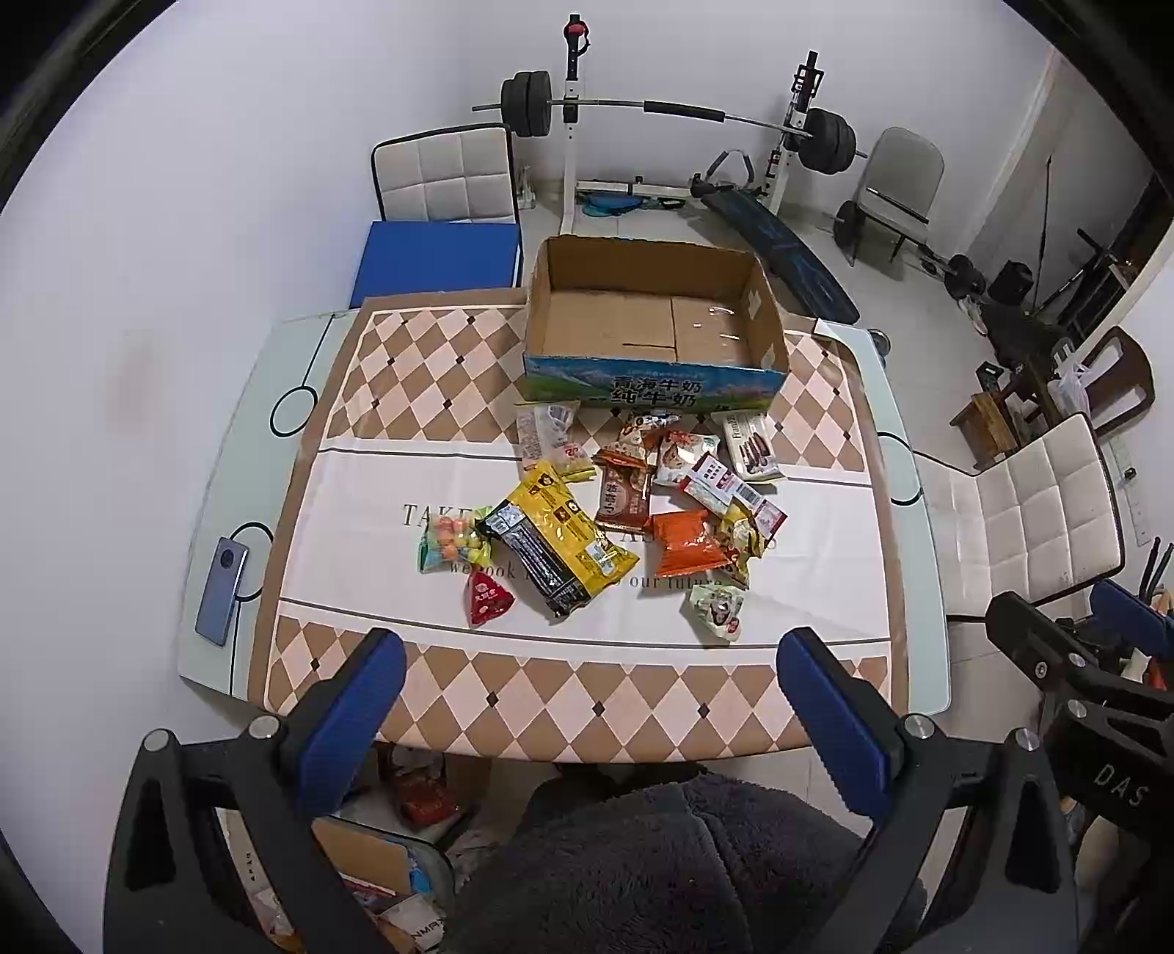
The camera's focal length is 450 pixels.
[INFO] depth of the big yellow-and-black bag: 49.2 cm.
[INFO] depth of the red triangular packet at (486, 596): 47.2 cm.
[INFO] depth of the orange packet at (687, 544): 48.1 cm.
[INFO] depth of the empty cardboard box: 66.2 cm.
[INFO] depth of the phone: 47.6 cm.
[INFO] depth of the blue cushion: 98.8 cm.
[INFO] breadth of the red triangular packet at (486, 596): 5.0 cm.
